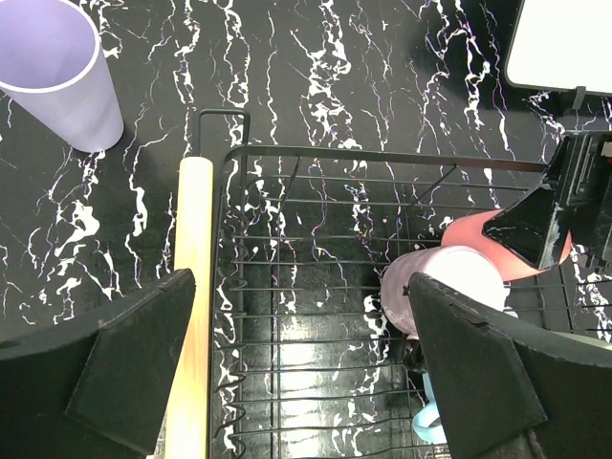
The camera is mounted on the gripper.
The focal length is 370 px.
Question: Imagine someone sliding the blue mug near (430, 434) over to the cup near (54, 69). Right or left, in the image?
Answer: left

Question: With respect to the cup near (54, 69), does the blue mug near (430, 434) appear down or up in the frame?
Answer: down

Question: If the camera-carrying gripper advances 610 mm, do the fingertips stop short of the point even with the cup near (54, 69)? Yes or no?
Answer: no

